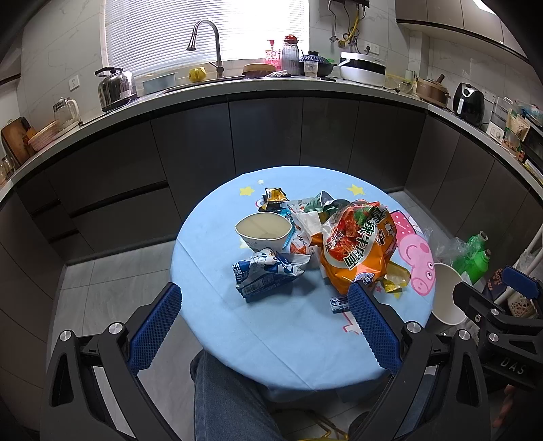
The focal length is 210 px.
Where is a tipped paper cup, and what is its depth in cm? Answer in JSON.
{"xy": [263, 231], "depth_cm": 33.7}
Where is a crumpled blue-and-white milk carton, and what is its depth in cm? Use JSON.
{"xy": [263, 276], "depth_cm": 30.6}
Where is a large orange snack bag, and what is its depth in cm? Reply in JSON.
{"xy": [356, 248], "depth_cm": 30.1}
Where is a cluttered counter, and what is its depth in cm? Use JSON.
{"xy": [272, 85], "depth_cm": 73.7}
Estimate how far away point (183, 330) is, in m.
0.809
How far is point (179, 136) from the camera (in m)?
0.780
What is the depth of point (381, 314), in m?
0.077
